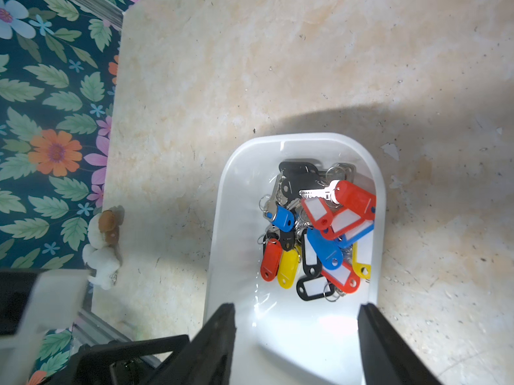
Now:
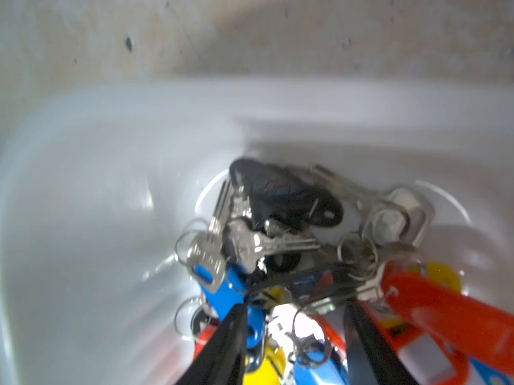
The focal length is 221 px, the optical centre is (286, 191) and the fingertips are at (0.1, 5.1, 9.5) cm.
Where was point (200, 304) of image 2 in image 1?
[267, 229]
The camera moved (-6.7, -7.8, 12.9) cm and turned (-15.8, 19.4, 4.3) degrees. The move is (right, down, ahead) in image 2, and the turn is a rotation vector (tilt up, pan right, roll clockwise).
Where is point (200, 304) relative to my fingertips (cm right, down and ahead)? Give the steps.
Match in image 1: (267, 229)
Lens distortion: small
Corrected for the turn = (267, 229) rotated by (15.8, -19.4, -4.3) degrees = (187, 172)
Shift in y = 172 − 304 = -132 px
Pixels from centre = 172 − 191 = -19 px
Depth = (focal length × move down − pixels from centre × move ahead) ÷ shift = (221 × (-7.8) − (-19) × 12.9) ÷ (-132) = (-1723.8 − (-245.1)) ÷ (-132) = -1478.7 ÷ (-132) = 11.2 cm
Right of the camera ≈ -4.4 cm
Down from the camera ≈ 5.4 cm
Offset = (right, down, depth) − fingertips = (-4.4, 5.4, 11.2) − (0.1, 5.1, 9.5) = (-4.5, 0.3, 1.7) cm
Would the fingertips close on that exact spot? maybe
